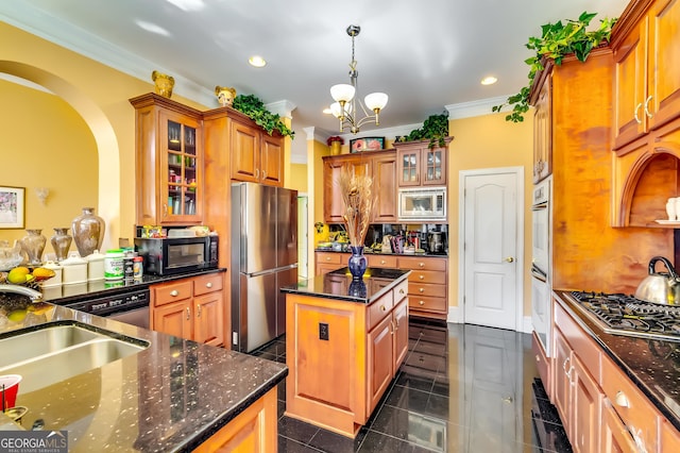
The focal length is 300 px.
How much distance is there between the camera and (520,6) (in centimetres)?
216

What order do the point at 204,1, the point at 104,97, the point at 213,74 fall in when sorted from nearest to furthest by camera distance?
1. the point at 204,1
2. the point at 104,97
3. the point at 213,74

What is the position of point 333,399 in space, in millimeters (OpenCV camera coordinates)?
(-45, 1132, 1959)

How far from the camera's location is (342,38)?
8.27ft

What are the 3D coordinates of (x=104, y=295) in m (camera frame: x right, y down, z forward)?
(-1.66, 0.48, 2.11)

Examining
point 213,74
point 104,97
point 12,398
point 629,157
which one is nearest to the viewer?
point 12,398

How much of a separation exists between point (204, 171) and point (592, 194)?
344cm

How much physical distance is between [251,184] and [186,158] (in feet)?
2.48

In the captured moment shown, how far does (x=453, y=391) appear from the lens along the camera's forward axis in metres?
2.42

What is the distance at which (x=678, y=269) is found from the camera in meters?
1.80

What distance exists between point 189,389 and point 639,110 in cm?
234

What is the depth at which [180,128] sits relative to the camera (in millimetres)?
3068

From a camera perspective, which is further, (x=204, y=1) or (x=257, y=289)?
(x=257, y=289)

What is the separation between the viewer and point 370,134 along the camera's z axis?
5141 millimetres

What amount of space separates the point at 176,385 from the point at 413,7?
103 inches

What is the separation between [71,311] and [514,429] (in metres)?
2.70

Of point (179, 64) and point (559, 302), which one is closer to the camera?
point (559, 302)

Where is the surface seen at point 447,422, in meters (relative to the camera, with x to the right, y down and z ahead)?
(0.74, 1.35, 2.05)

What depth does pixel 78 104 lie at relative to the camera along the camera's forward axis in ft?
8.61

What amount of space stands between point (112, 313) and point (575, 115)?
3.46m

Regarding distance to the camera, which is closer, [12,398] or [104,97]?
[12,398]

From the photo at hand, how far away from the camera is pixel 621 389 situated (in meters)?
1.10

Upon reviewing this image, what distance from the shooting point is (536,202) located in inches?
100
